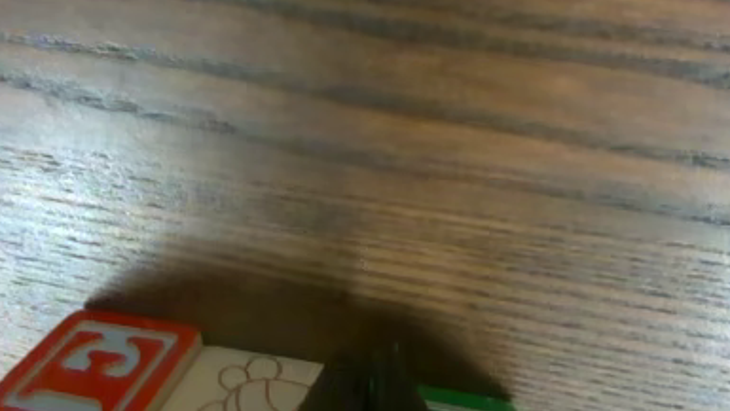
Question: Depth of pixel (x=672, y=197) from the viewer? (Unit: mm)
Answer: 90 mm

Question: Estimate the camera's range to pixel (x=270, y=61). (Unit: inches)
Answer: 3.8 in

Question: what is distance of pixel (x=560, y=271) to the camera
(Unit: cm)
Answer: 10.1 cm

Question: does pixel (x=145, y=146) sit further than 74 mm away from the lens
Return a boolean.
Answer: true

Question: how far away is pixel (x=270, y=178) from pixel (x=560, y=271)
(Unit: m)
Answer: 0.051 m

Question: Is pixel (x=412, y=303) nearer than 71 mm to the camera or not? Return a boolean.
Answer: false

